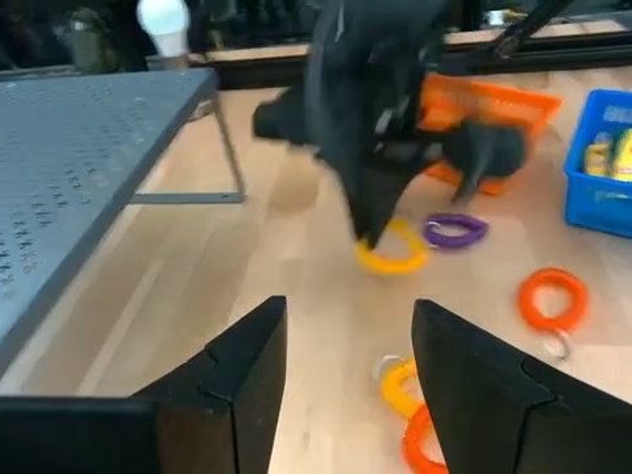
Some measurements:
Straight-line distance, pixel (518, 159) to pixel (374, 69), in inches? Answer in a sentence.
It's about 3.9 in.
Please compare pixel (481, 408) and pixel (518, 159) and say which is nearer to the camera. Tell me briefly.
Pixel (481, 408), by the look of it.
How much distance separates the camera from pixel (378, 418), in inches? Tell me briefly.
10.2 in.
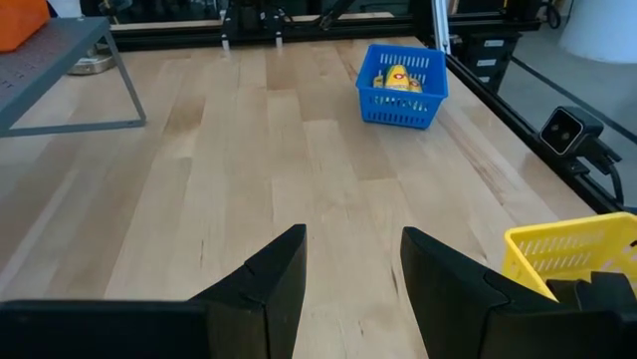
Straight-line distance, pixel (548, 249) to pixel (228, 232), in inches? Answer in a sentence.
It's about 10.8 in.
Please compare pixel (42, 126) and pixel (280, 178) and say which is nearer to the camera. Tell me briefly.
Pixel (280, 178), by the look of it.
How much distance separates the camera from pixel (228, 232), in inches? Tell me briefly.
12.1 in.
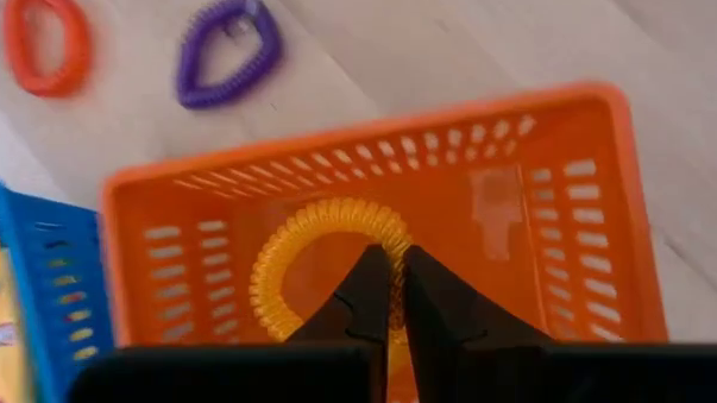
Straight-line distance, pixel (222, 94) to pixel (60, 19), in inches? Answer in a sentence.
It's about 4.0 in.
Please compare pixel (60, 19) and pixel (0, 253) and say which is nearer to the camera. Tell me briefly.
Pixel (0, 253), by the look of it.
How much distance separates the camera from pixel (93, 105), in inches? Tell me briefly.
7.5 in.
